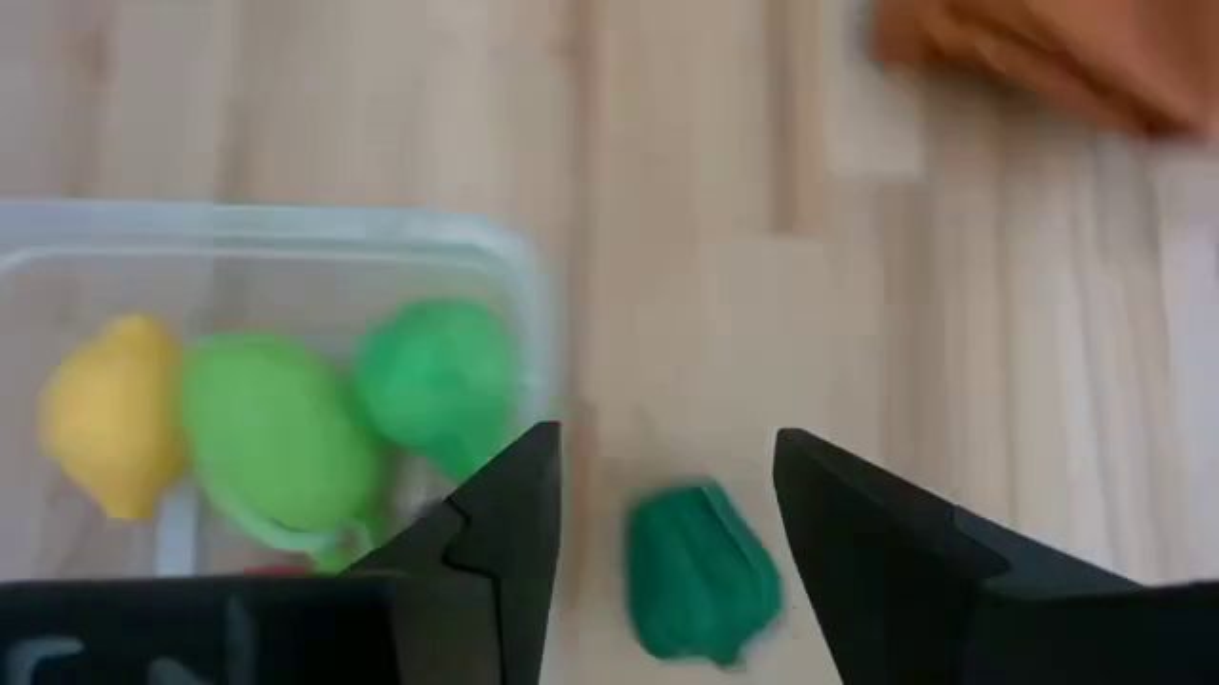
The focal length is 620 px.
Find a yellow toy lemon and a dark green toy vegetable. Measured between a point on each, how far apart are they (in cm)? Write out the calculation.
Yellow toy lemon: at (111, 434), depth ~ 17.4 cm
Dark green toy vegetable: at (705, 598), depth ~ 17.9 cm
Difference across the image ~ 17.6 cm
Depth difference = 17.9 - 17.4 = 0.5 cm
Distance = sqrt(difference across the image**2 + depth difference**2) = sqrt(17.6**2 + 0.5**2) = 17.6 cm
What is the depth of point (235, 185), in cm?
22.8
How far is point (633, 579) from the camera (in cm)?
19.6
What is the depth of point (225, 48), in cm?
23.6
